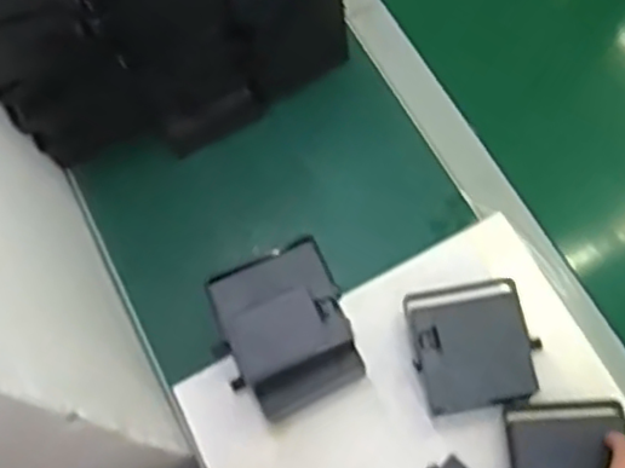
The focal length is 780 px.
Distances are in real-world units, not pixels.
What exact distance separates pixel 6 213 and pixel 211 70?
233mm

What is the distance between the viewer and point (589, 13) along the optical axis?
3.481 feet

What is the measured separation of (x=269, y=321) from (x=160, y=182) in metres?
0.214

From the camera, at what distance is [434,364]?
1.954 ft

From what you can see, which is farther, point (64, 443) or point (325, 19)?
point (325, 19)

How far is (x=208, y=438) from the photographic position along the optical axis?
2.089ft

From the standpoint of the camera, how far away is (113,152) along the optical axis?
0.718 m

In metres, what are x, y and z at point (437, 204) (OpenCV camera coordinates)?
(0.113, -0.027, 0.686)

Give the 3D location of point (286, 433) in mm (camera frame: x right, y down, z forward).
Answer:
(-19, 157, 631)

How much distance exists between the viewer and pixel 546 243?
671mm

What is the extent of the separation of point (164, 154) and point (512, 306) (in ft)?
1.114

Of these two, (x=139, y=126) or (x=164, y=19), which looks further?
(x=139, y=126)

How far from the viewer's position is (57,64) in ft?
1.933

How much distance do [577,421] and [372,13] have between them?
42.8 cm

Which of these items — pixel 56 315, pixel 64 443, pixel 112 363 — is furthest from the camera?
pixel 112 363

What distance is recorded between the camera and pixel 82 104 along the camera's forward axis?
0.640 meters

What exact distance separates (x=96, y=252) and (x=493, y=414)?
351 mm

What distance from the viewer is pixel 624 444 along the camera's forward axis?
52.7 centimetres

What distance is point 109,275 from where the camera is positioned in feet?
2.209

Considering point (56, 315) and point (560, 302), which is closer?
point (56, 315)

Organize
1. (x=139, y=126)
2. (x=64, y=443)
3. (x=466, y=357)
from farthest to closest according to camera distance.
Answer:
(x=139, y=126), (x=466, y=357), (x=64, y=443)

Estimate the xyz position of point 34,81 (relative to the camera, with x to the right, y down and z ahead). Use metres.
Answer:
(-0.207, -0.116, 0.596)

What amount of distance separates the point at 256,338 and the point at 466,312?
0.170 meters
